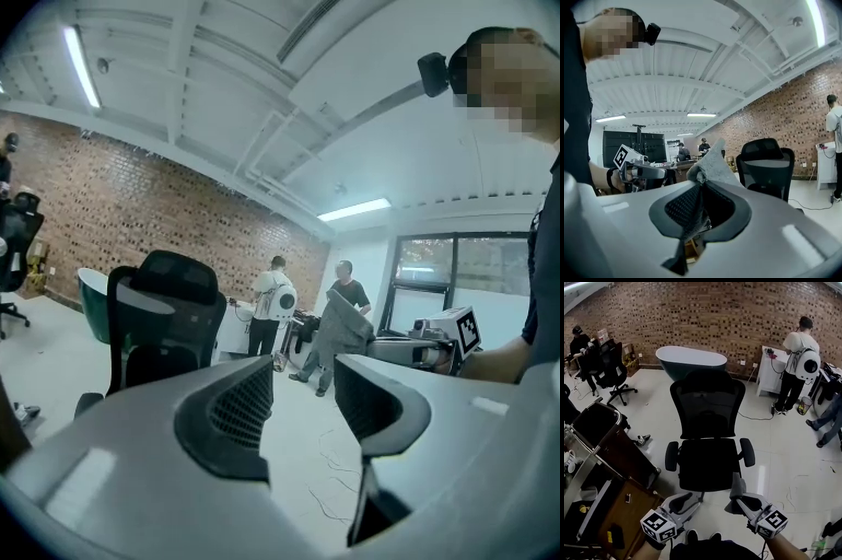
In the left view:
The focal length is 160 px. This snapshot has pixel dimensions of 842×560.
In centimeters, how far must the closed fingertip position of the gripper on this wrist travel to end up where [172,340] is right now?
75.2

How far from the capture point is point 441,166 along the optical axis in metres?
1.09

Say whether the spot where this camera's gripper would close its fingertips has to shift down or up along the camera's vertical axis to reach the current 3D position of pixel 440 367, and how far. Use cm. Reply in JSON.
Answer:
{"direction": "down", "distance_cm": 6.5}

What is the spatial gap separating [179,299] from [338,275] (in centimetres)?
182.3

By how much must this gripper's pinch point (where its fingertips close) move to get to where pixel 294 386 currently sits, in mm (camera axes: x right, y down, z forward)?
(140, 1402, 1914)

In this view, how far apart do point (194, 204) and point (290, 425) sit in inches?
118.02

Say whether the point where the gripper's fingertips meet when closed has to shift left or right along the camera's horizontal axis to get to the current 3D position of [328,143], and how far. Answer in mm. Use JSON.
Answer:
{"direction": "right", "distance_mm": 453}

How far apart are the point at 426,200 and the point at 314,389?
123.86 inches

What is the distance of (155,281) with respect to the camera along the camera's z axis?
57.8cm

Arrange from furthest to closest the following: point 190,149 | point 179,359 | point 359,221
1. point 359,221
2. point 190,149
3. point 179,359

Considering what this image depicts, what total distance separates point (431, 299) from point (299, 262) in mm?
2377

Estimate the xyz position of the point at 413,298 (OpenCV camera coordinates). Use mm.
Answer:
(2068, 293, 2062)

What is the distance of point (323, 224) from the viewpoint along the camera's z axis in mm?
3213

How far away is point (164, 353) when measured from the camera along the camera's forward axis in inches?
24.07

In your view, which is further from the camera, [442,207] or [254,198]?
[254,198]

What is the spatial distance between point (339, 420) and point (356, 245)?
2788 millimetres

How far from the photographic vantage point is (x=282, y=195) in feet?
8.17

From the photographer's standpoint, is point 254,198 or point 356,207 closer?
point 356,207

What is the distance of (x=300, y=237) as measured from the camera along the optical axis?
10.338 feet

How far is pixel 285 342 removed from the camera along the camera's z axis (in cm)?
290.4

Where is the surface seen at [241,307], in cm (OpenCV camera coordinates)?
(-54.1, 38.5, 227.9)

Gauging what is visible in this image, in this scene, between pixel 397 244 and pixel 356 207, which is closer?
pixel 356 207

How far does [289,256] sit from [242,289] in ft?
3.45

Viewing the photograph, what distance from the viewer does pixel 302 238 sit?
3175mm

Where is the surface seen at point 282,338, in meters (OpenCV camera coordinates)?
(0.031, 0.959, 2.628)

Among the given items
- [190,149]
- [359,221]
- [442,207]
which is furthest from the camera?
[359,221]

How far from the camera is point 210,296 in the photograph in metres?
0.71
